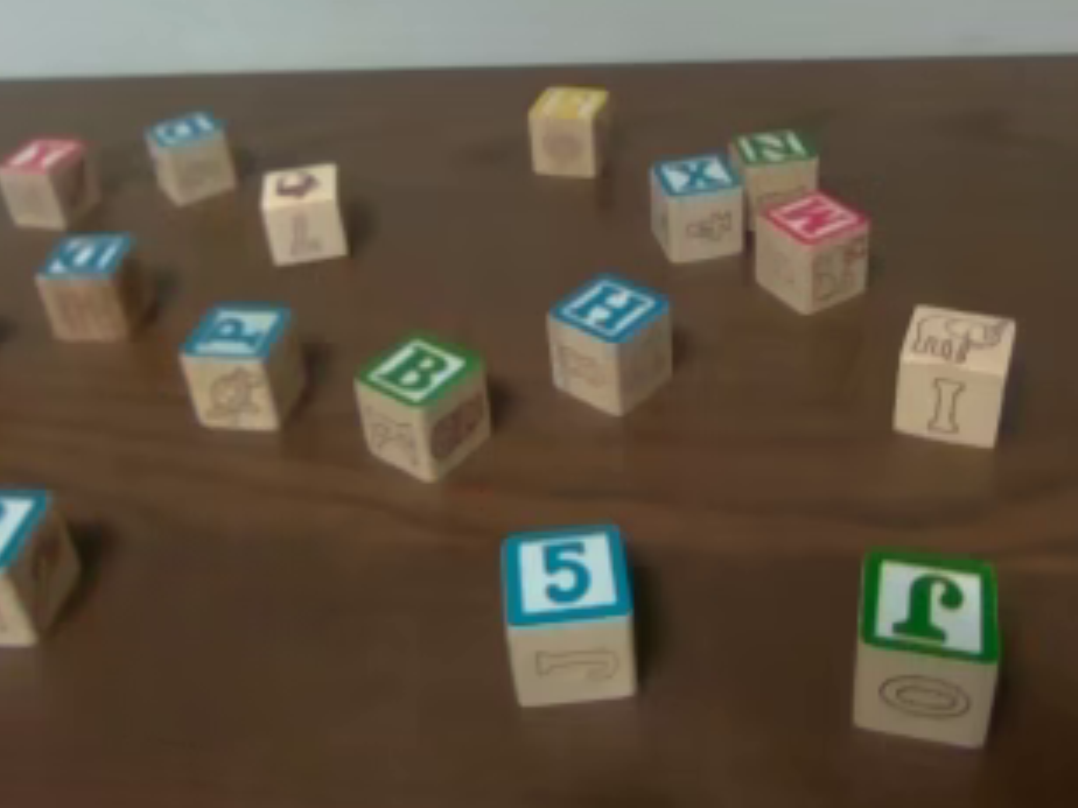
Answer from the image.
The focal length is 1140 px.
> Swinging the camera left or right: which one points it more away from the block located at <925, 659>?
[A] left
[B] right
A
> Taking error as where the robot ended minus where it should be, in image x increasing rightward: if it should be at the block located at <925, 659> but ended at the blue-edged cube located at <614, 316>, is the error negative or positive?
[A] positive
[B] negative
B
